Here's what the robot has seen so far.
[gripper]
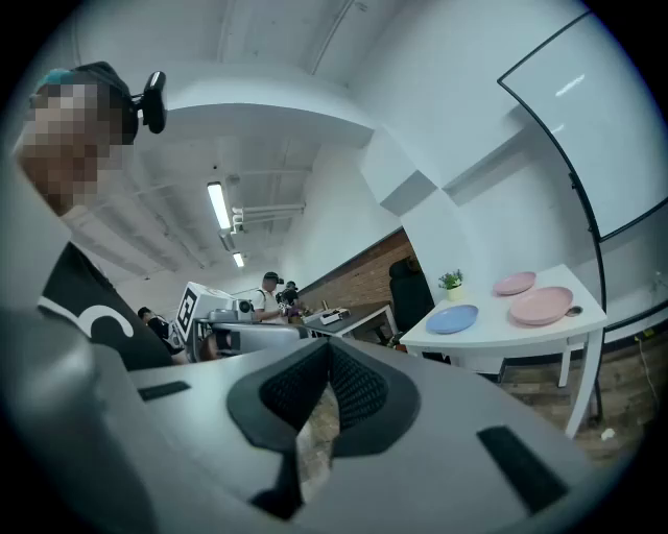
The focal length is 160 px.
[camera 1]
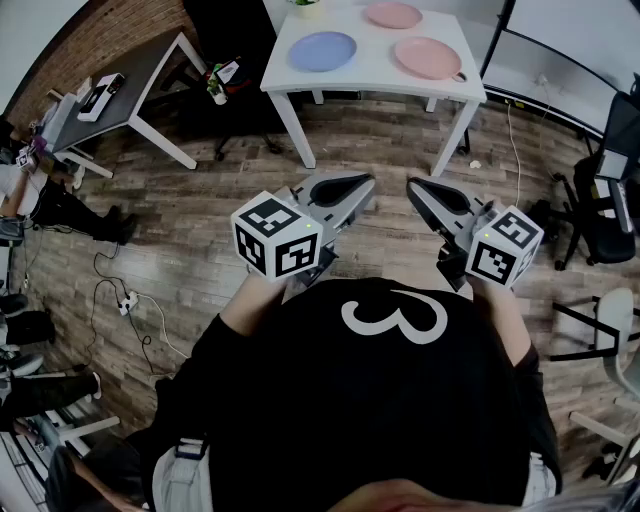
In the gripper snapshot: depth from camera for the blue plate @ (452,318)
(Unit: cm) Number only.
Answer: 65
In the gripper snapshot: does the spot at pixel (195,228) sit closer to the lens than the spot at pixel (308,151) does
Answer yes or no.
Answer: no
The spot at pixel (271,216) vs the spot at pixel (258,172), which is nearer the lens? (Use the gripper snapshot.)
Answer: spot at pixel (258,172)
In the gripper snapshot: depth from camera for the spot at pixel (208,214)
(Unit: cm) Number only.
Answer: 278
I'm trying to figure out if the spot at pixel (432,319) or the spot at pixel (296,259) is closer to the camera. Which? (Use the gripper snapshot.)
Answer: spot at pixel (432,319)
